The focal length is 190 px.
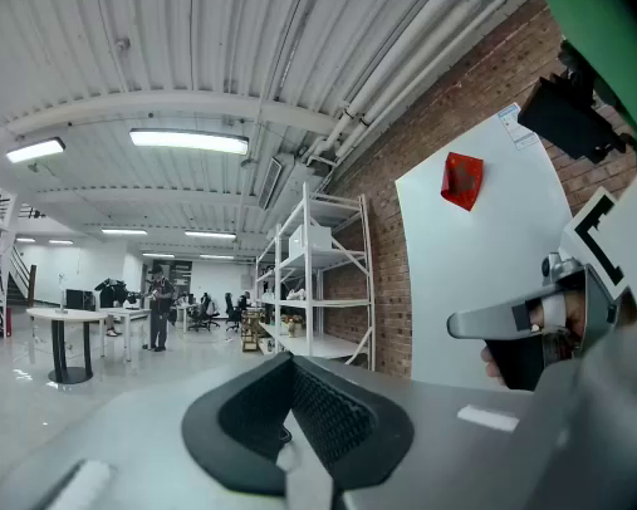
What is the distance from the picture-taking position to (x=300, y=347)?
5.325 ft

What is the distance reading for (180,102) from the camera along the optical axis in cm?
116.6

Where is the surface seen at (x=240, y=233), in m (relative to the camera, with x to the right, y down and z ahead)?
(-2.161, -0.635, 4.992)

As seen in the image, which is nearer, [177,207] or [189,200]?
[189,200]

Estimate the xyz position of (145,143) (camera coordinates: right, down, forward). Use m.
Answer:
(-1.664, -1.155, 1.264)

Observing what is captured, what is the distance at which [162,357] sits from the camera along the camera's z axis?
2.236 meters

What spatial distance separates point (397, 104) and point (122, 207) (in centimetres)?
510.7

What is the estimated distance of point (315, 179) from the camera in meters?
2.430

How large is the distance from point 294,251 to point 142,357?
3042 mm

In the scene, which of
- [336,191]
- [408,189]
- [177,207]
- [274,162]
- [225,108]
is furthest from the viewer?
[177,207]

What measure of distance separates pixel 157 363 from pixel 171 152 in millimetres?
3085

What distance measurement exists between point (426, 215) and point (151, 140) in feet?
7.489

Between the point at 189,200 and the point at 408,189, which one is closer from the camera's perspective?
the point at 408,189

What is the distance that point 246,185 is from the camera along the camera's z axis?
2.995 meters

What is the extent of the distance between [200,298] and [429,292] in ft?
19.562

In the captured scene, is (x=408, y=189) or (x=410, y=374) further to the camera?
(x=410, y=374)

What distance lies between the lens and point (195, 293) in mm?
4889

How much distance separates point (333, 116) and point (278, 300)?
7.149 feet

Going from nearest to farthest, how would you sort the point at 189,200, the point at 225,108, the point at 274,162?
the point at 225,108 → the point at 274,162 → the point at 189,200

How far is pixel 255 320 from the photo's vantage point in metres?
3.671

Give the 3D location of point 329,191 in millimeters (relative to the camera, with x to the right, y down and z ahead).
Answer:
(167, -874, 2578)

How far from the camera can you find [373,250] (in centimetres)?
176.6

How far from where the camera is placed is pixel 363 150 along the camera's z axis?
1937 millimetres
